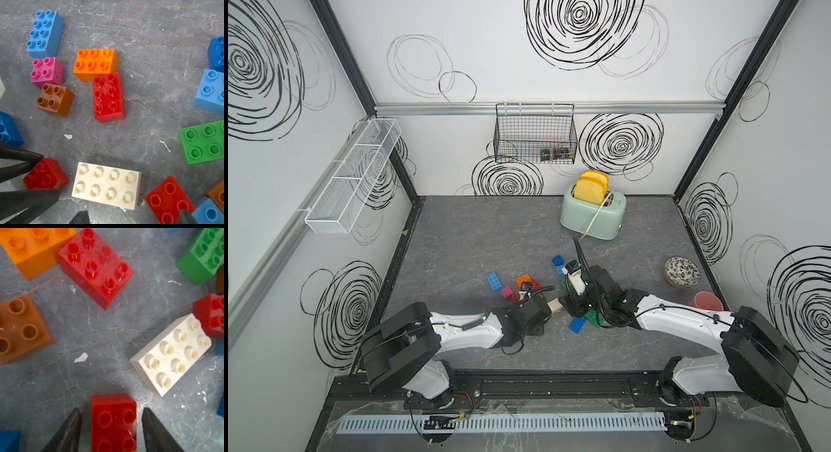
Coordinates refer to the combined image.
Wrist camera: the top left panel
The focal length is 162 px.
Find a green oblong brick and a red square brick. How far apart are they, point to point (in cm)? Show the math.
Green oblong brick: at (220, 138), depth ≈ 14.4 cm
Red square brick: at (166, 197), depth ≈ 14.2 cm
Offset in the image plane ≈ 6.8 cm
Depth offset = 14.4 - 14.2 = 0.2 cm
Total distance = √(offset in the image plane² + depth offset²) = √(6.8² + 0.2²) = 6.8 cm
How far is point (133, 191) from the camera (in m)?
0.15
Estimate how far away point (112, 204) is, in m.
0.15
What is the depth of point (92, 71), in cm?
19.3
